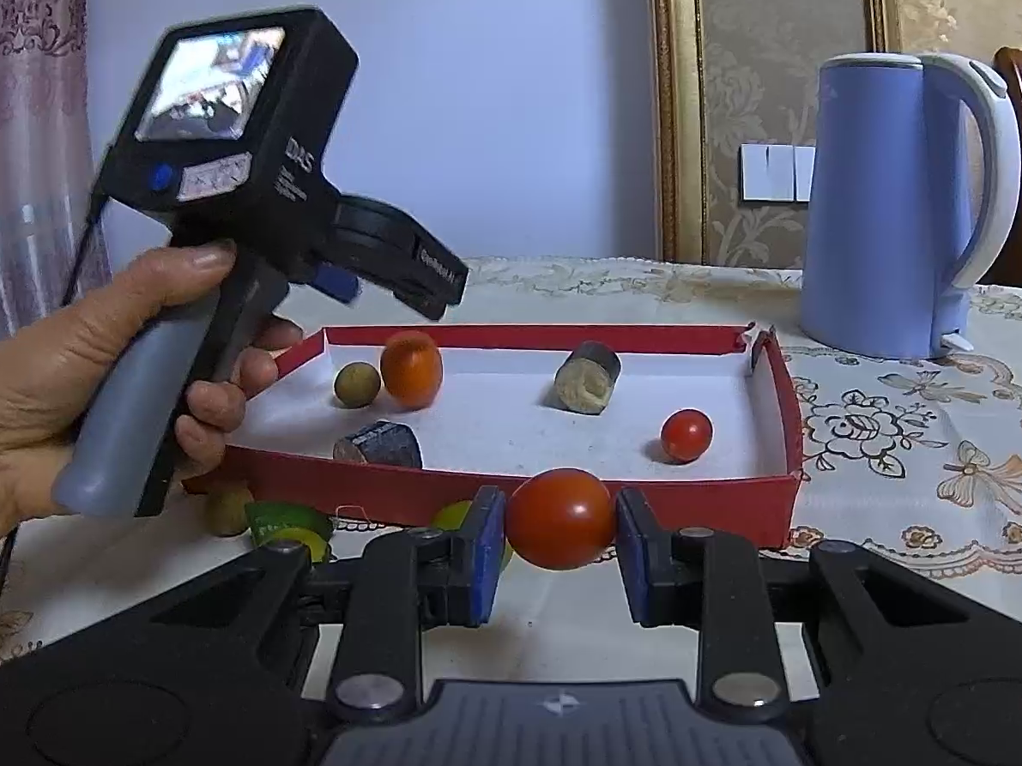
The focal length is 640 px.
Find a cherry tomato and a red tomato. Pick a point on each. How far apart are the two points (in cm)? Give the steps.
Cherry tomato: at (687, 434), depth ~ 31.9 cm
Red tomato: at (559, 518), depth ~ 13.2 cm
Difference across the image ~ 6.5 cm
Depth difference = 31.9 - 13.2 = 18.7 cm
Distance = sqrt(difference across the image**2 + depth difference**2) = sqrt(6.5**2 + 18.7**2) = 19.8 cm
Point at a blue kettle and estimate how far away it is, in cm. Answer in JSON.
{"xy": [893, 205], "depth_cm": 42.3}
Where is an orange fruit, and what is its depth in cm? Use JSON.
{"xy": [412, 369], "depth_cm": 38.6}
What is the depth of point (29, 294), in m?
1.036
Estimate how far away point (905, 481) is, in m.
0.291
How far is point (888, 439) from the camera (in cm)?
33.3
